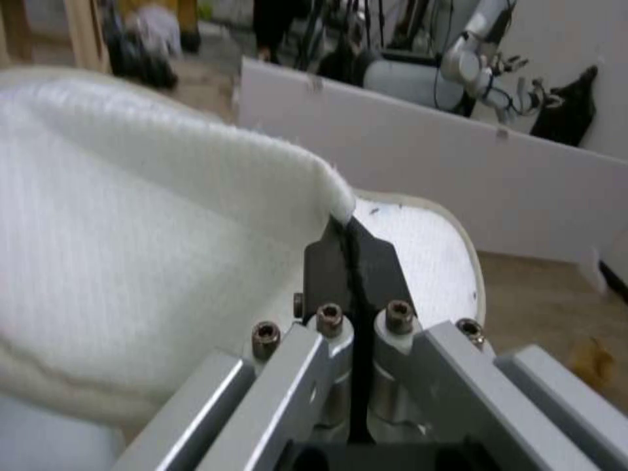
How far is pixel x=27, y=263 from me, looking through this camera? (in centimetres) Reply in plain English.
Seen from the camera, pixel x=27, y=263 lies at a depth of 13.0 centimetres.
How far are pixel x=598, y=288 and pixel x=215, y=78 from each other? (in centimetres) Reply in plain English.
Going straight from pixel x=598, y=288 to pixel x=215, y=78 covers 228.6 centimetres.
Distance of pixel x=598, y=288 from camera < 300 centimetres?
Yes.
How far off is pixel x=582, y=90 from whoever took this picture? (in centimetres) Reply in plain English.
The range from the camera to pixel x=582, y=90 is 172.1 centimetres.
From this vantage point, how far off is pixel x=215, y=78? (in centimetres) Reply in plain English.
Looking through the camera, pixel x=215, y=78 is about 210.4 centimetres away.
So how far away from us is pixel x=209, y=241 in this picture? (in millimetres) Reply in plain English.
Pixel x=209, y=241 lies at roughly 152 millimetres from the camera.
